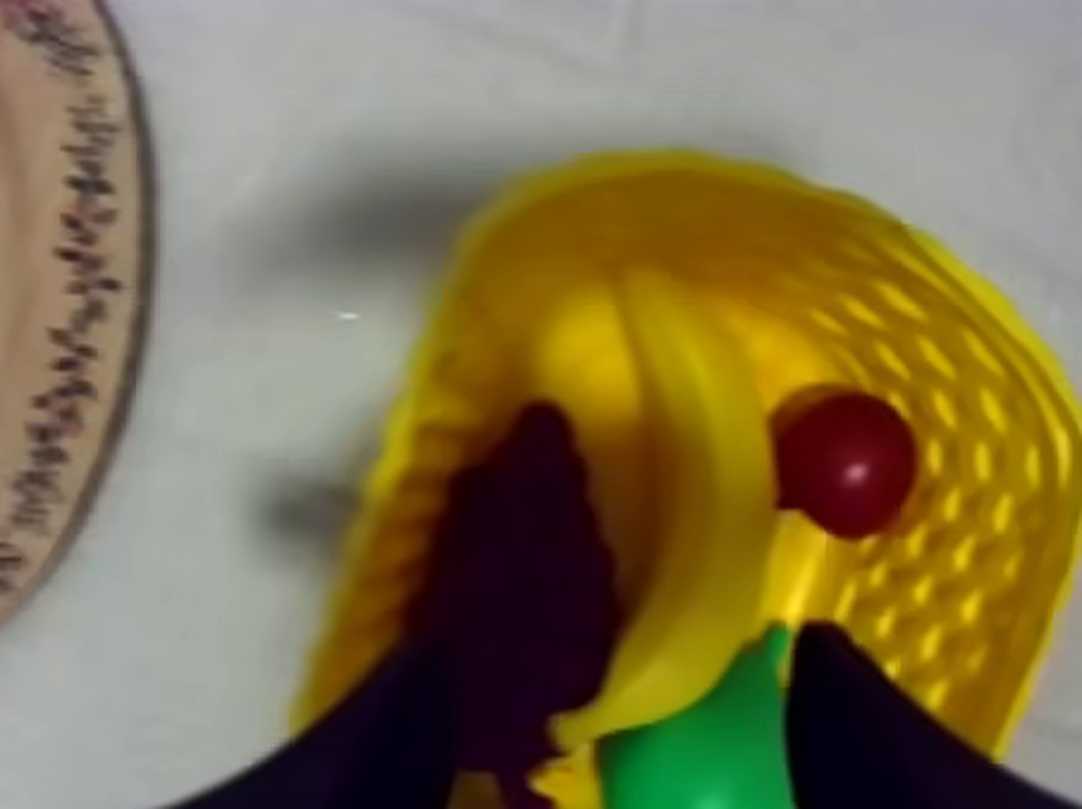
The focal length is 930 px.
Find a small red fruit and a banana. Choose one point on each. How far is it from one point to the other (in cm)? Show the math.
Small red fruit: pixel (846, 461), depth ≈ 28.0 cm
Banana: pixel (691, 514), depth ≈ 27.4 cm
Gap in the image plane ≈ 5.0 cm
Depth gap = 28.0 - 27.4 = 0.6 cm
Distance = √(gap in the image plane² + depth gap²) = √(5.0² + 0.6²) = 5.0 cm
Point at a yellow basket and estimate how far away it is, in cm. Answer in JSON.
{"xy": [980, 406], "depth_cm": 26.3}
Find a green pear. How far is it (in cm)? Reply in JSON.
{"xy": [703, 774], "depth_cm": 26.0}
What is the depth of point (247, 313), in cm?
27.5
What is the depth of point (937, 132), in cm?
31.7
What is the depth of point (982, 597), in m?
0.263
